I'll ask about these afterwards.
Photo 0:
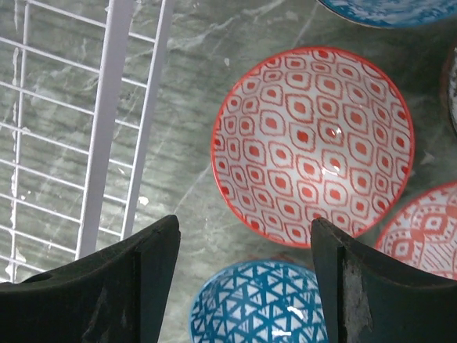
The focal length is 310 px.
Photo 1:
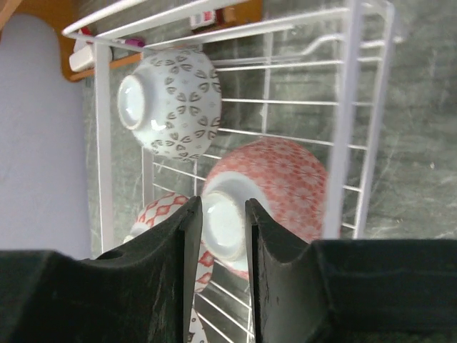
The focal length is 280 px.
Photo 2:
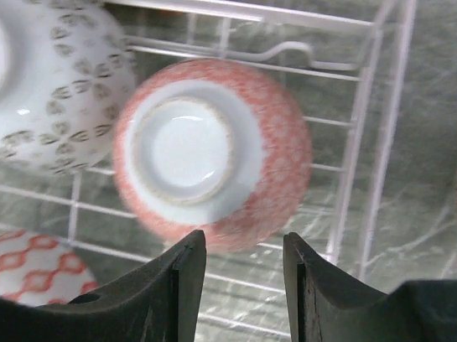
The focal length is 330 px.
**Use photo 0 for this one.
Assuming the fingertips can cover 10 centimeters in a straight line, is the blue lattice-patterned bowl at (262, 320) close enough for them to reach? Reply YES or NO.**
NO

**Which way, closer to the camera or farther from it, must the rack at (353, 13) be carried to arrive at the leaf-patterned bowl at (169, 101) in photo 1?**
Farther

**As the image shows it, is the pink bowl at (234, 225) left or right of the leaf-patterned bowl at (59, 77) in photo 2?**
Right

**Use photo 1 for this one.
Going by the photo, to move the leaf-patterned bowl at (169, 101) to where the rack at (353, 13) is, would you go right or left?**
Right

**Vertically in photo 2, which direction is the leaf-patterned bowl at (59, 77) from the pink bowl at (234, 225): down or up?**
Up

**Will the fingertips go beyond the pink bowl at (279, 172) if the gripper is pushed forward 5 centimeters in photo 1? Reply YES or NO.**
YES

